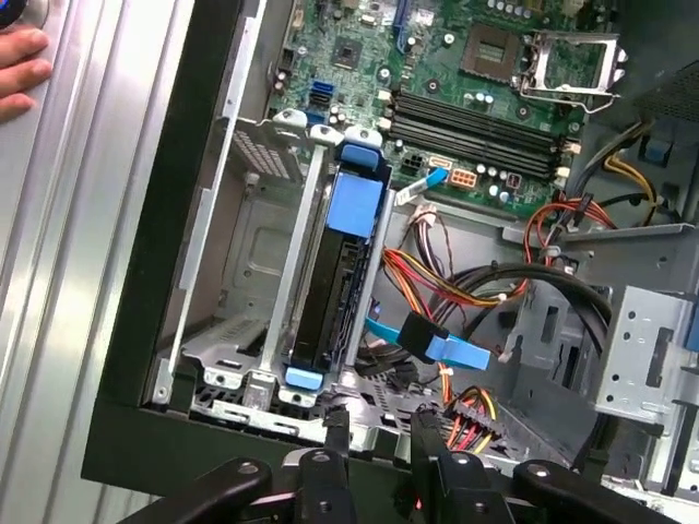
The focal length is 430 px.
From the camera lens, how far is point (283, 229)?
35.1 cm

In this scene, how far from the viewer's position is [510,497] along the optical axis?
10.8cm

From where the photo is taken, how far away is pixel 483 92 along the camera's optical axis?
1.110ft

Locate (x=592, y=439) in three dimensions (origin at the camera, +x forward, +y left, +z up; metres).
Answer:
(0.219, -0.124, -0.088)

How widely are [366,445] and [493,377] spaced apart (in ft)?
0.67

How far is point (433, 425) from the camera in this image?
139mm

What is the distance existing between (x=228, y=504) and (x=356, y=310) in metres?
0.13

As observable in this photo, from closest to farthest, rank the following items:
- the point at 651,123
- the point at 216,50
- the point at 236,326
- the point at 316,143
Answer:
the point at 216,50 → the point at 316,143 → the point at 236,326 → the point at 651,123

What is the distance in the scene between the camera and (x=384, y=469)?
186mm

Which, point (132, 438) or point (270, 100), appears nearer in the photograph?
point (132, 438)

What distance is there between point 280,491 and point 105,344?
0.31 metres

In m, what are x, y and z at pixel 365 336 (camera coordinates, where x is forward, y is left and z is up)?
(0.314, -0.012, -0.050)

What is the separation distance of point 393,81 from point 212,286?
0.21 meters

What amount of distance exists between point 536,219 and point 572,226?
1.03 inches

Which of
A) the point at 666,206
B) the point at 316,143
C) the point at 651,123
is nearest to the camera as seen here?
the point at 316,143

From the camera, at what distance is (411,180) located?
1.112 feet

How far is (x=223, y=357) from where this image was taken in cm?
21.5

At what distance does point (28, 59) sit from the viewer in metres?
0.34

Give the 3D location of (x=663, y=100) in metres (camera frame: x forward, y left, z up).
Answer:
(0.298, -0.219, 0.116)

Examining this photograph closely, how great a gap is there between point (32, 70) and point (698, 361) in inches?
18.86

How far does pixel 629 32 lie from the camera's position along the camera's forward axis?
32.4 cm

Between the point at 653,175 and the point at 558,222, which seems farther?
the point at 653,175

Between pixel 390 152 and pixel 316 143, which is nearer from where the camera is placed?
pixel 316 143
